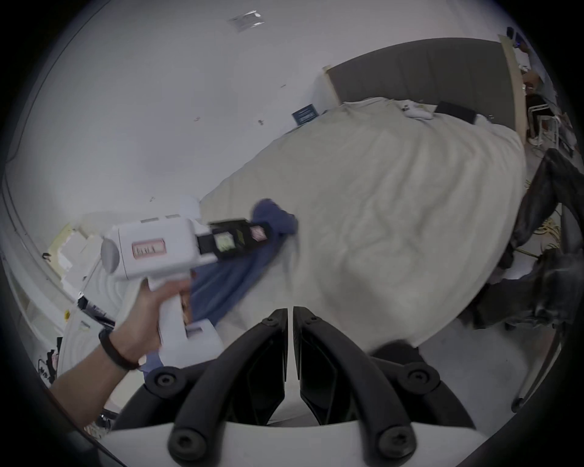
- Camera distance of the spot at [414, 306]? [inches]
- 6.5 inches
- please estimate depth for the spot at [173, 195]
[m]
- 1.087 metres
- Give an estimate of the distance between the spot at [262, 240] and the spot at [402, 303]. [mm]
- 229 millimetres
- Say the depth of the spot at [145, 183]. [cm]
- 95.3 centimetres
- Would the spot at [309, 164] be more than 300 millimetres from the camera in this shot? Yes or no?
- yes
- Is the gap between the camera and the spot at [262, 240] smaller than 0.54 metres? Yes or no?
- yes
